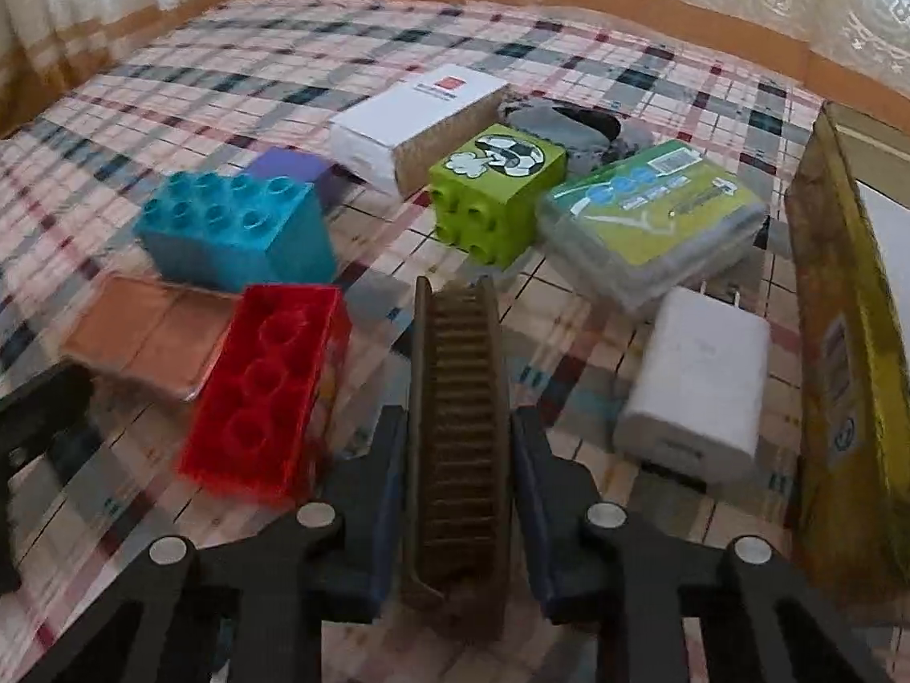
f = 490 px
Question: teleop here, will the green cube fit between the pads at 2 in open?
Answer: Yes

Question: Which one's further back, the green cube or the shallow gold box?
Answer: It's the green cube.

